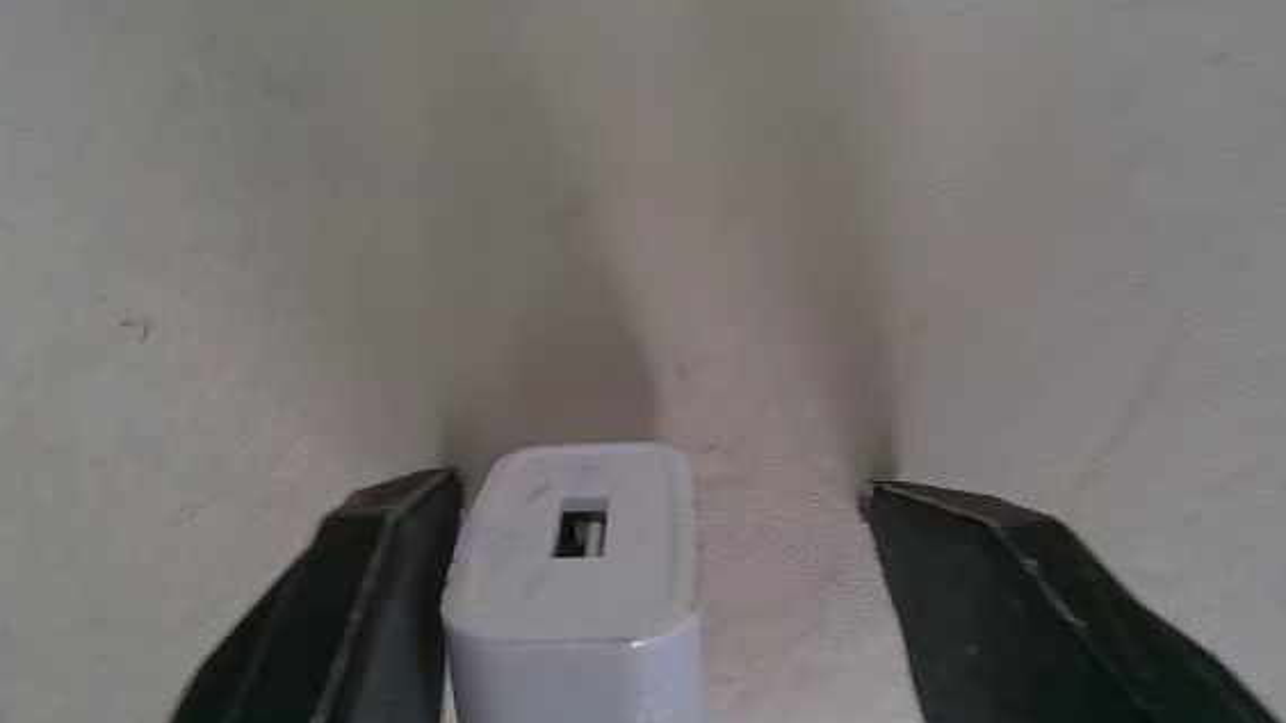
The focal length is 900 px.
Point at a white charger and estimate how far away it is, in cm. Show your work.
Pixel: (571, 621)
Edges: (454, 698), (700, 686)
Size in the image = sqrt((700 - 454)^2 + (698 - 686)^2) = 246 px
Real size ≈ 2.2 cm
Distance from the camera = focal length * real size / size in the image = 900 * 2.2 / 246 = 8.0 cm
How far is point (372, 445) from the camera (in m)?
0.107
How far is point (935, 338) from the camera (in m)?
0.098
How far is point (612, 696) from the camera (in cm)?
7.6
